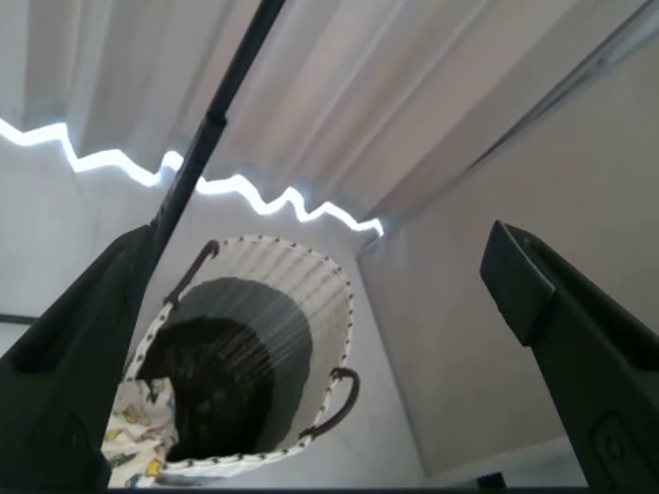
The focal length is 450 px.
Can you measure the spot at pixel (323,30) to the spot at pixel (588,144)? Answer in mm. 716 millimetres
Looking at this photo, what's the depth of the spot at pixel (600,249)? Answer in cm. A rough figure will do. 108 centimetres
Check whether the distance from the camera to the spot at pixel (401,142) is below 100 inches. Yes
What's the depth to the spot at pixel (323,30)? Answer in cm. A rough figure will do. 112 centimetres
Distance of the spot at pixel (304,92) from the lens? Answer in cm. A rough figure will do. 127 centimetres
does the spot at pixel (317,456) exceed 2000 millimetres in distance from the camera No
